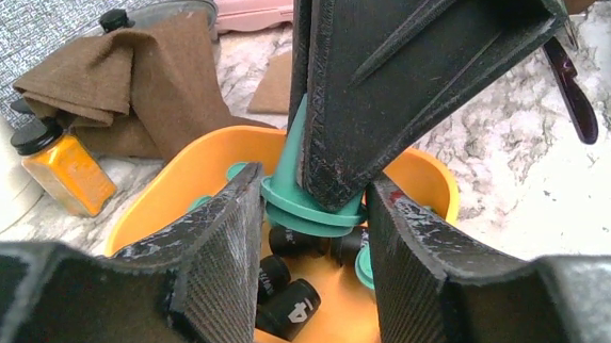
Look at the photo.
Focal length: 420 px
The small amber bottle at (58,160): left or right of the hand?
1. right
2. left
2

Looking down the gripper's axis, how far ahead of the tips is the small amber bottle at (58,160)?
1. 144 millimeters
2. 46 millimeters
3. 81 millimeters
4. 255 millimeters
1

